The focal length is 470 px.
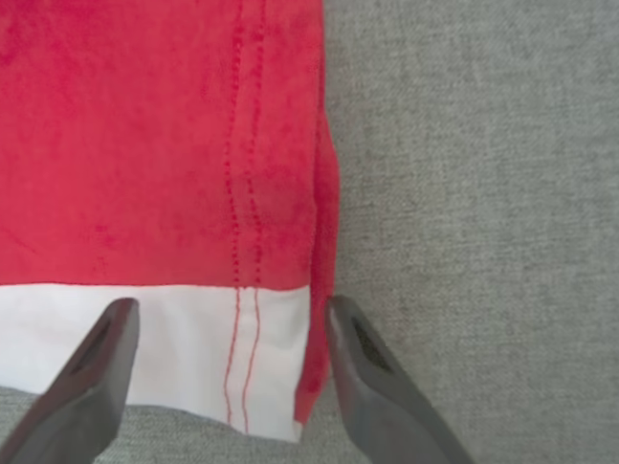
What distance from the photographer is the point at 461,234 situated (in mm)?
107

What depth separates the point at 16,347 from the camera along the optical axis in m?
0.10

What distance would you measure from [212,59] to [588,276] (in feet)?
0.30

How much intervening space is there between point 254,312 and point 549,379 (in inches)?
2.57

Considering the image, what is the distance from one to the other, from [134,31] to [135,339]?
69mm

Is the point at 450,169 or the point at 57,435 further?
the point at 450,169

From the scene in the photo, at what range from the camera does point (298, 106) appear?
0.330 feet

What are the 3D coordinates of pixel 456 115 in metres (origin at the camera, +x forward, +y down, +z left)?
(0.109, -0.025, -0.031)

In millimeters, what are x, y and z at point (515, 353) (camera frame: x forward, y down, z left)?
(106, 27, -44)

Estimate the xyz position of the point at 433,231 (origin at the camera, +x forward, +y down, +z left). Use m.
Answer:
(0.108, 0.000, -0.027)

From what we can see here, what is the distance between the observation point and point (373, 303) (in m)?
0.11

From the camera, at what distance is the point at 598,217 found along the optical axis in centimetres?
10.6

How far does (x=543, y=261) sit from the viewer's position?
10.6cm

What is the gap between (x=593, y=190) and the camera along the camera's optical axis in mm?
106

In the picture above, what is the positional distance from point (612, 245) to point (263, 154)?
0.247 ft

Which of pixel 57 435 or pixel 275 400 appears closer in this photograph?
pixel 57 435

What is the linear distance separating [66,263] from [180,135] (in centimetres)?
4.2

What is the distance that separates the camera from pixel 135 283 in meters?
0.10

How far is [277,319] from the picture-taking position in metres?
0.10

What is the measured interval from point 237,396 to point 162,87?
0.07m
